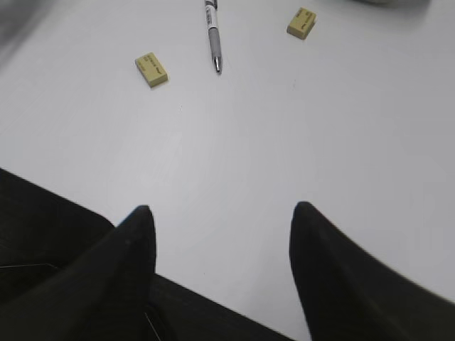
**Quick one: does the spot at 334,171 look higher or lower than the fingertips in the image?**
higher

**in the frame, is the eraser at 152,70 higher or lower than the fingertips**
higher

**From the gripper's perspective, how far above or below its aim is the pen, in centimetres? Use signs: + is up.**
4.6

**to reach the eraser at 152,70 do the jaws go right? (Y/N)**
N

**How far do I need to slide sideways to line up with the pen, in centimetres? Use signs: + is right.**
-0.6

